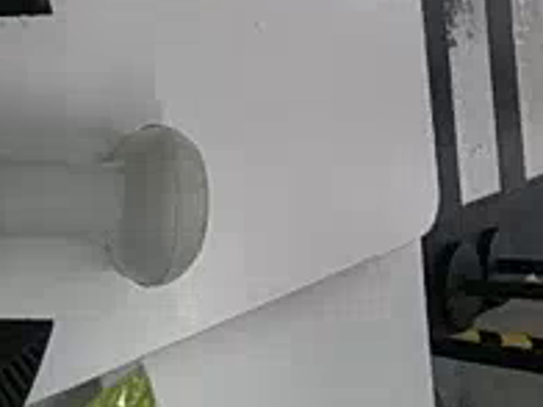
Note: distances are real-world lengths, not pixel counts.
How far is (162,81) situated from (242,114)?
2.42 inches

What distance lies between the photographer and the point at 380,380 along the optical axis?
22.00 inches

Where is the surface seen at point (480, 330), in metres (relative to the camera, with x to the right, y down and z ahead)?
(0.783, 0.475, 2.294)

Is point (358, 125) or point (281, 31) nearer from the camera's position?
point (281, 31)

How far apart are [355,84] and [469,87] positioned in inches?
84.80

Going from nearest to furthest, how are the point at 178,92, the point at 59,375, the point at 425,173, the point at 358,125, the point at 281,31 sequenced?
1. the point at 59,375
2. the point at 178,92
3. the point at 281,31
4. the point at 358,125
5. the point at 425,173

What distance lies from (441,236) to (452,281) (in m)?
0.165

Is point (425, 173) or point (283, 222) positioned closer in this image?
point (283, 222)

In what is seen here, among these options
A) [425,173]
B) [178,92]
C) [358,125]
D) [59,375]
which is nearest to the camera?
[59,375]

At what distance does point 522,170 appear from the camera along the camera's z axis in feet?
9.404

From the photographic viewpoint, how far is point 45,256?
269 millimetres

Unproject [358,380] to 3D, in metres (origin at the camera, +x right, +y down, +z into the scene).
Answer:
(0.075, 0.153, 0.533)

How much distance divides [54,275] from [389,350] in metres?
0.378

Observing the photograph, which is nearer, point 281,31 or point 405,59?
point 281,31

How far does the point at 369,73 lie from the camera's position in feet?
1.529

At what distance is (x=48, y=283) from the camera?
0.271 meters

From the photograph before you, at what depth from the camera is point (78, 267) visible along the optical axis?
282 mm

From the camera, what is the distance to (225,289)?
352mm

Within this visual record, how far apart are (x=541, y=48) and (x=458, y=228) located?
139.6 cm

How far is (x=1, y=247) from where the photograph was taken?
10.03 inches

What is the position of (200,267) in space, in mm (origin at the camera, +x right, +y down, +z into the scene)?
(-39, 35, 338)

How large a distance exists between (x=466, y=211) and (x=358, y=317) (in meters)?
1.988

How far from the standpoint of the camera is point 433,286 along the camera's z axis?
2.191 m
